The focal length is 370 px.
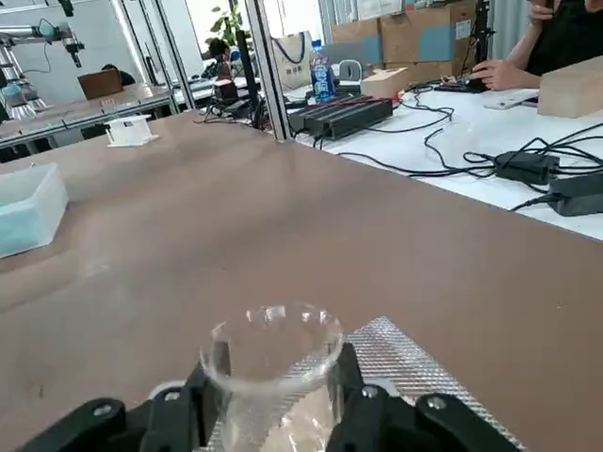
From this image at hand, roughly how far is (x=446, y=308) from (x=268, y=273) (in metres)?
0.233

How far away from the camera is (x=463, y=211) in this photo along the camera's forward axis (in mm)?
544

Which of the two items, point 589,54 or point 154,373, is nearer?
point 154,373

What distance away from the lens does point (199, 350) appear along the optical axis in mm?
401

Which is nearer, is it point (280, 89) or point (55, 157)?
point (280, 89)

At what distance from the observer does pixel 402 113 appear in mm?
1121

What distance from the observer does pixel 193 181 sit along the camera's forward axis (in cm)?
92.5

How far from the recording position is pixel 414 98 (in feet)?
4.141

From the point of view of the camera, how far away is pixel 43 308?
1.763ft

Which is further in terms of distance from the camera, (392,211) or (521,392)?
(392,211)

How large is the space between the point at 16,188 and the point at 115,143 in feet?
2.160

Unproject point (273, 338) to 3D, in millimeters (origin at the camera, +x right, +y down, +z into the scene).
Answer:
(-14, 52, 170)

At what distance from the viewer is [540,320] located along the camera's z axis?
34.4cm

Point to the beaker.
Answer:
[272, 349]

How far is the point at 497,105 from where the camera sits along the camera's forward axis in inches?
39.33

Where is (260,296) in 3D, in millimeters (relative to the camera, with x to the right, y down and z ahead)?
(-53, 87, 462)

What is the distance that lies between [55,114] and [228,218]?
283.8 cm

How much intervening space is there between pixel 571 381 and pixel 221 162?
90.7cm
